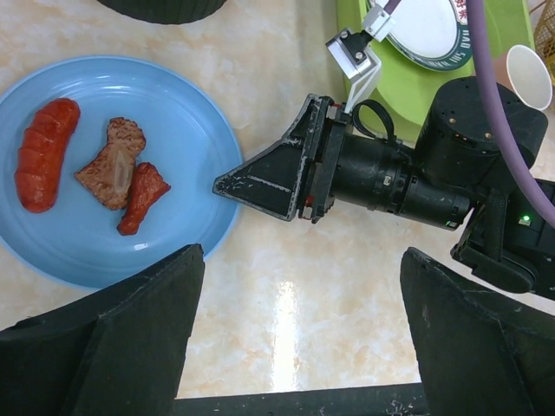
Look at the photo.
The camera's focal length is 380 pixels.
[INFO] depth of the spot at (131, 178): 32 centimetres
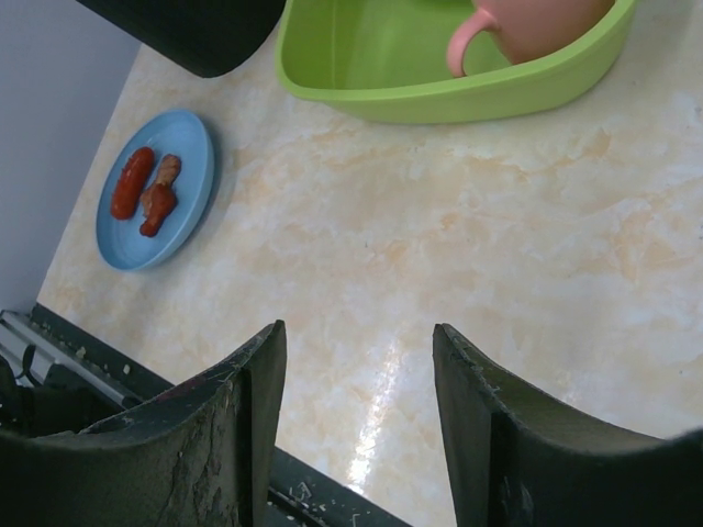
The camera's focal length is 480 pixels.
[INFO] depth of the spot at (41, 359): 63 centimetres
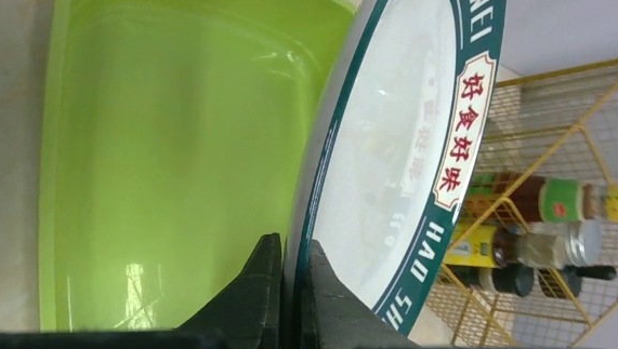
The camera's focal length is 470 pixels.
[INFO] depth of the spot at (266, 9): 40 centimetres
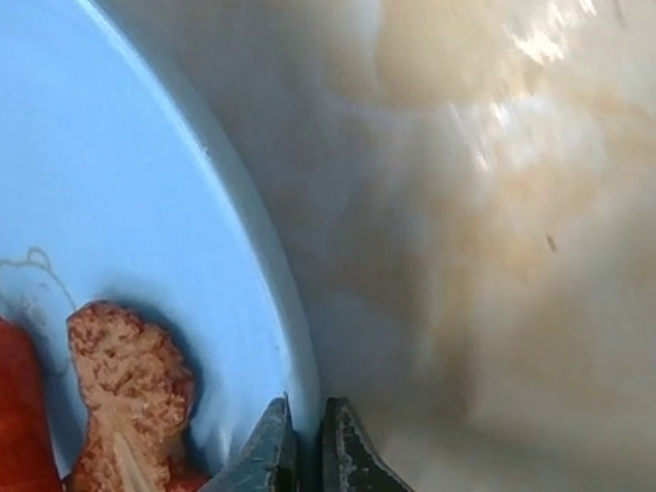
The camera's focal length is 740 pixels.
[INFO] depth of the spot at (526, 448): 13 centimetres
